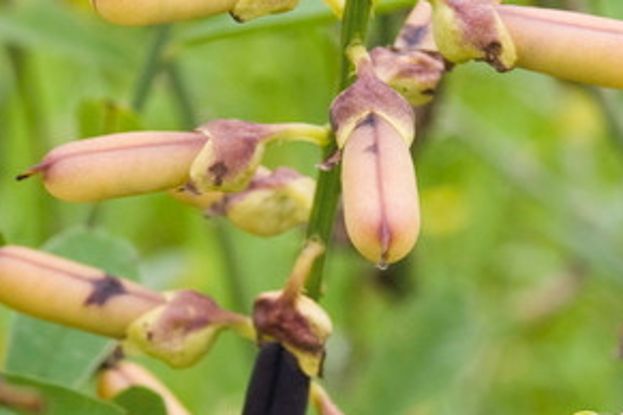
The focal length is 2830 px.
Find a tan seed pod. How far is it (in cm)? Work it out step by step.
Pixel: (116, 165)
Edges: (18, 178), (195, 152)
Apparent span = √((195 - 18)² + (178 - 152)²) = 179 px
Real span ≈ 2.9 cm
Depth = focal length × real span / apparent span = 2830 × 2.9 / 179 = 45.8 cm
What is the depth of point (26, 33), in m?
0.753
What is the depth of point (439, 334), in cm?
78.5
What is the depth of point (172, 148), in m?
0.467
